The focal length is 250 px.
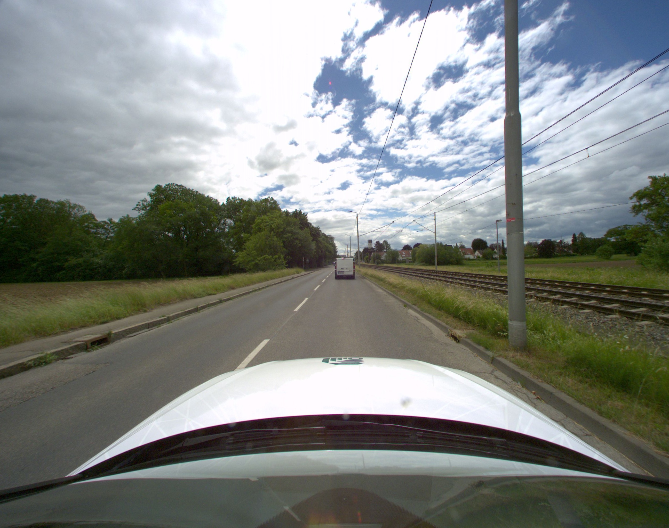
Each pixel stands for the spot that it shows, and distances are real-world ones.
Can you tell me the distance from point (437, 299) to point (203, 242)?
214 feet

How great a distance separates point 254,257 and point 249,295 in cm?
3394

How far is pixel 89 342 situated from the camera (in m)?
5.16

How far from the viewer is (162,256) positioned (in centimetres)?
5964

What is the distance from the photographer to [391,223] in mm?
37104

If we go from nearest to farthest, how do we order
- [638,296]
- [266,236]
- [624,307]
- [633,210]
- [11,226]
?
[624,307]
[638,296]
[633,210]
[266,236]
[11,226]

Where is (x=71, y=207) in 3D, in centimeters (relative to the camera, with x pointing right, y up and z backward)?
(-7176, 1462, -6718)

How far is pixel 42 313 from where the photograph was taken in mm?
6313

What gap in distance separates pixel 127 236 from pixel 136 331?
63.3 metres

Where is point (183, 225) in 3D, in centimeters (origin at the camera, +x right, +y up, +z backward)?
(-3821, 905, -6141)

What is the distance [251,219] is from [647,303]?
60.8m

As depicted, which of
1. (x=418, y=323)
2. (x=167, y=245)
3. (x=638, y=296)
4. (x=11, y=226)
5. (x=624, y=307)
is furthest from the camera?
(x=11, y=226)

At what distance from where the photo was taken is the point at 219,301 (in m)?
10.6

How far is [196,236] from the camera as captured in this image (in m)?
70.6

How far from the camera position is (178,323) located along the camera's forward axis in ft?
23.6

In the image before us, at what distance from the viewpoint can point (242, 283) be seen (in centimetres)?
1766

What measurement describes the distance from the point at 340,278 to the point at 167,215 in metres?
55.0

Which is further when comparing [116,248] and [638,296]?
[116,248]

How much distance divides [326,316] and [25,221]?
100386 mm

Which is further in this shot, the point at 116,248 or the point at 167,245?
the point at 116,248

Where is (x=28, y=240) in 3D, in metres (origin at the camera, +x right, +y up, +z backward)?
(-81.10, 5.71, -65.35)

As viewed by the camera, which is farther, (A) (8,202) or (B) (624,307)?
(A) (8,202)

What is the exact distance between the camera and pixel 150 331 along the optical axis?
637cm
